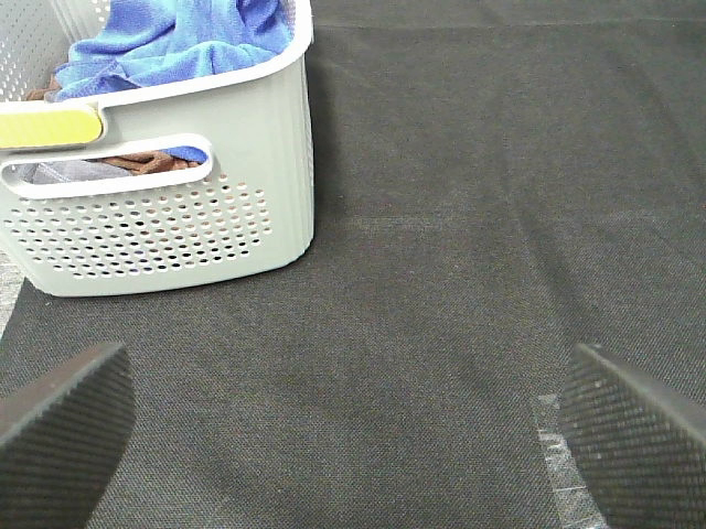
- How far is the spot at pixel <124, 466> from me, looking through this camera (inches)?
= 13.9
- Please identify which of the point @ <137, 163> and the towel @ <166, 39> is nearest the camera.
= point @ <137, 163>
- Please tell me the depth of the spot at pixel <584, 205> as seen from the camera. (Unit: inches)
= 19.2
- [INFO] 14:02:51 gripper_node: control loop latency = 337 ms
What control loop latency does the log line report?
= The log line reports a control loop latency of 337 ms.
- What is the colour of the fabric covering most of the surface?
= Dark grey or black.
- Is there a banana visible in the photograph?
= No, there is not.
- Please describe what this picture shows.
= A pale plastic basket holding folded or crumpled cloths stands on a dark fabric surface, with two ridged gripper fingers visible at the lower edges.
